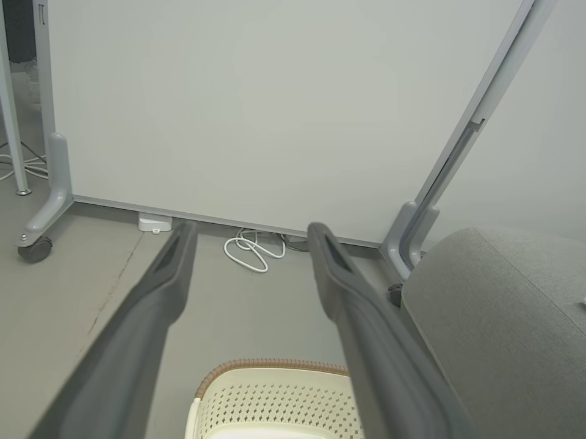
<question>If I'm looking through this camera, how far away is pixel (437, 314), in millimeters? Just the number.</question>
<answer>600</answer>
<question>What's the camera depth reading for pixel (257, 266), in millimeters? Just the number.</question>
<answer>837</answer>
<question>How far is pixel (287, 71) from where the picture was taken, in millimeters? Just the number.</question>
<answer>651</answer>
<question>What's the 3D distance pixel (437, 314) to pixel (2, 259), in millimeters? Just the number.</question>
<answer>927</answer>
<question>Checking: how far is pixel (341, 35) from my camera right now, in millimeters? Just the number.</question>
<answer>629</answer>
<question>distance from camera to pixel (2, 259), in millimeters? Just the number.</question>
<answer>595</answer>
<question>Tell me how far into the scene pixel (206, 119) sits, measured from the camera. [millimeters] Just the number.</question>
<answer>682</answer>
